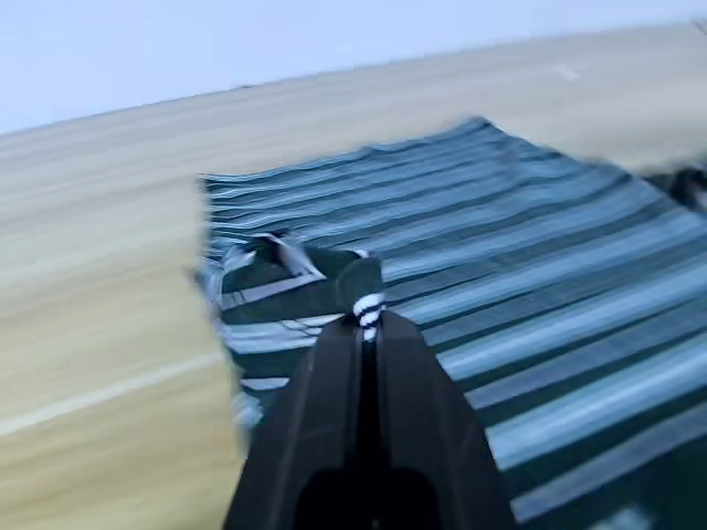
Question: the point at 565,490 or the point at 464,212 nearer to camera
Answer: the point at 565,490

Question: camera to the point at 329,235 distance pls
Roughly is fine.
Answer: 228 mm

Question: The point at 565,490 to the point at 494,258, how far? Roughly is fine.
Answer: 124 mm

